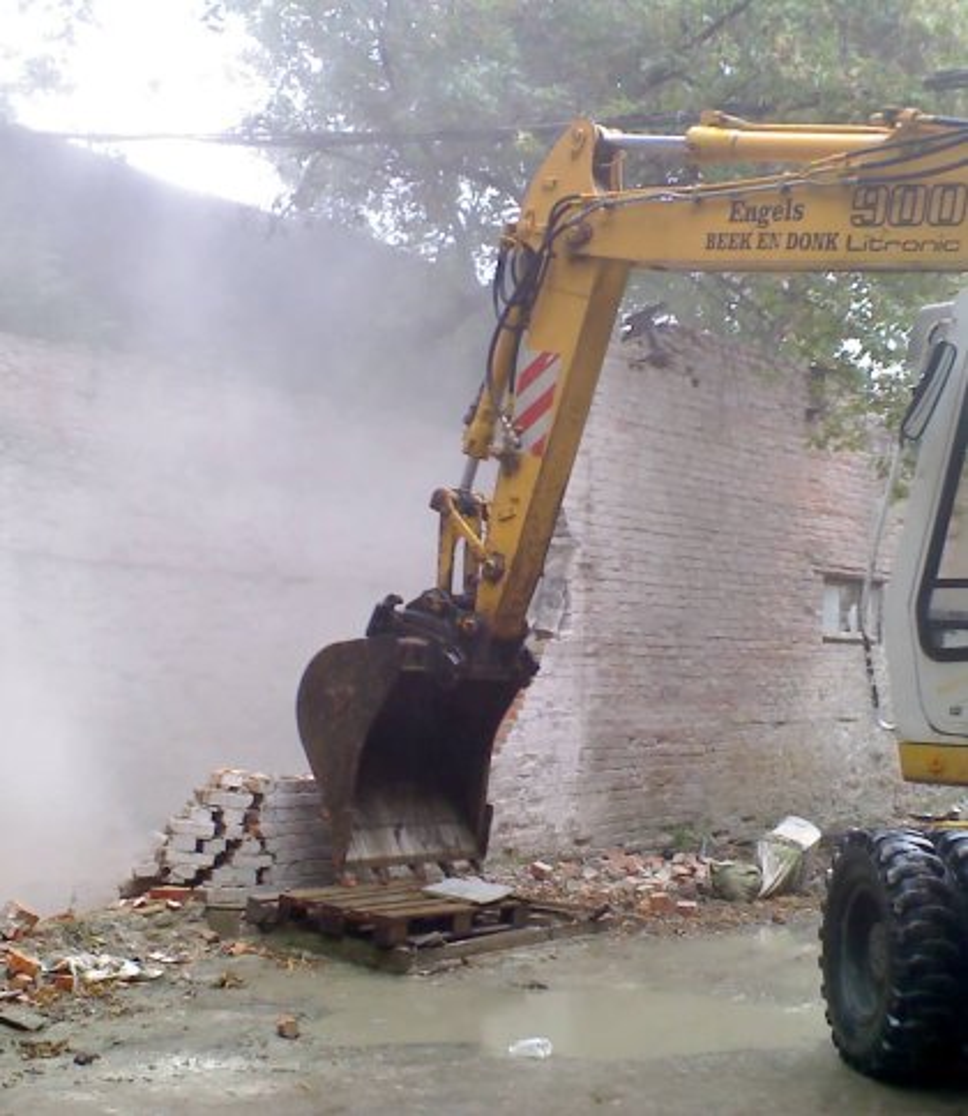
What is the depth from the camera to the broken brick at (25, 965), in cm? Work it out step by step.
Edges: (6, 963), (41, 963)
True size across the view ≈ 15.5 cm
Size in the image = 41 - 6 = 35 px
Focal length ≈ 1420 px
Depth = focal length × true size / size in the image = 1420 × 15.5 / 35 = 628.9 cm
